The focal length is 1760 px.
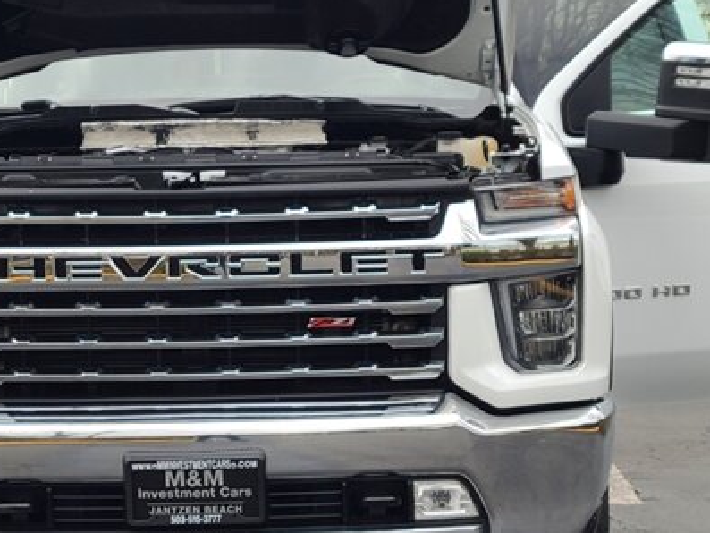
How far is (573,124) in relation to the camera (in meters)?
5.87

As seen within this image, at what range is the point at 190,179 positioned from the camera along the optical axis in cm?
425

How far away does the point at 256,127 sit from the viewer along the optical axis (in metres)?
5.17

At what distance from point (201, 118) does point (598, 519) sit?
1.66 m

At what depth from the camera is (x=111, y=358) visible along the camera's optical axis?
4208mm

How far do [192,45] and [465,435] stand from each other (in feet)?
6.41

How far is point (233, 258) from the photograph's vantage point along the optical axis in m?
4.17

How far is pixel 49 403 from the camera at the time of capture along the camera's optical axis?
4199mm

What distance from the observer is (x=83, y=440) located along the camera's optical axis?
13.4 ft

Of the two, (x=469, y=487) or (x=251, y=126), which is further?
(x=251, y=126)

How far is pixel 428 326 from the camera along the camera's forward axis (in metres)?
4.23

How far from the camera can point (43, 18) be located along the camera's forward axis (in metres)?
5.41

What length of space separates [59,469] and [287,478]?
53 cm

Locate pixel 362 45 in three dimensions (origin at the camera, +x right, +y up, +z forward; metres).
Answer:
(0.02, 0.69, 5.52)

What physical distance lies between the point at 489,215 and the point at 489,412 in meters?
0.47

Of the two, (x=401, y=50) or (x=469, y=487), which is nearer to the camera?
(x=469, y=487)

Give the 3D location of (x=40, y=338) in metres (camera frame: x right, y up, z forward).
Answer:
(-0.75, -0.17, 4.20)

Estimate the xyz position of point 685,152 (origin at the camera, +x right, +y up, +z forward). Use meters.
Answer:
(0.91, 0.31, 4.92)

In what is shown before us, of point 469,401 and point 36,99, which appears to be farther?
point 36,99

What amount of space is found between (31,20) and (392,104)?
1.15m

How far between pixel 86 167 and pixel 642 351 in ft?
6.29
